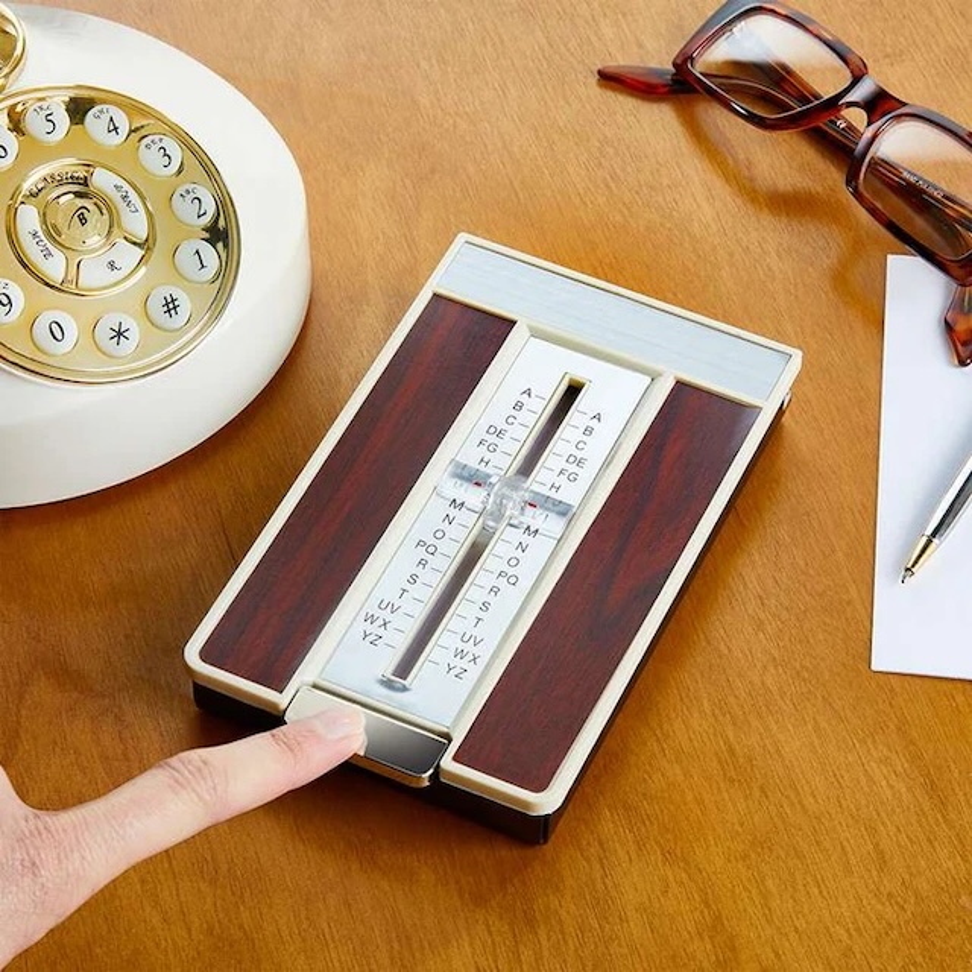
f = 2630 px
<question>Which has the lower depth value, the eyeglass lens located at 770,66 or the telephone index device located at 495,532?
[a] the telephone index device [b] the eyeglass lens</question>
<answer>a</answer>
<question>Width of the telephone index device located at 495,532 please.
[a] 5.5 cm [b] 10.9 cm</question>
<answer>b</answer>
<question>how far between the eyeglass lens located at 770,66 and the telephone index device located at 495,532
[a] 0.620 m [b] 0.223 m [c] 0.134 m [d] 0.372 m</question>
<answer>b</answer>
